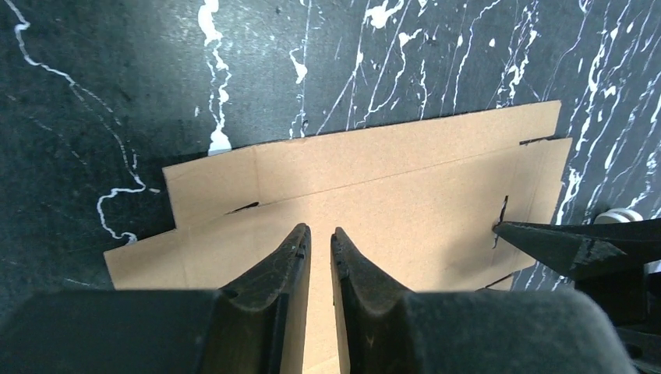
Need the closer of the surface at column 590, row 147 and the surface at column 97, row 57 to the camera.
the surface at column 97, row 57
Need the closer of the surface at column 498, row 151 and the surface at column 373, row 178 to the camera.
the surface at column 373, row 178
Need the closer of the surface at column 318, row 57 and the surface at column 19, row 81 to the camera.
the surface at column 19, row 81
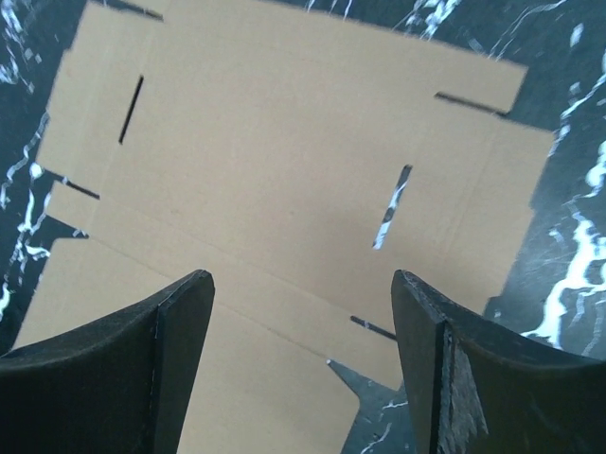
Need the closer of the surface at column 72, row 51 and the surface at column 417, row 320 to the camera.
the surface at column 417, row 320
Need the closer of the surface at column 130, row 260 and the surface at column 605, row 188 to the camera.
the surface at column 605, row 188
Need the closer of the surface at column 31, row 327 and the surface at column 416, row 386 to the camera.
the surface at column 416, row 386
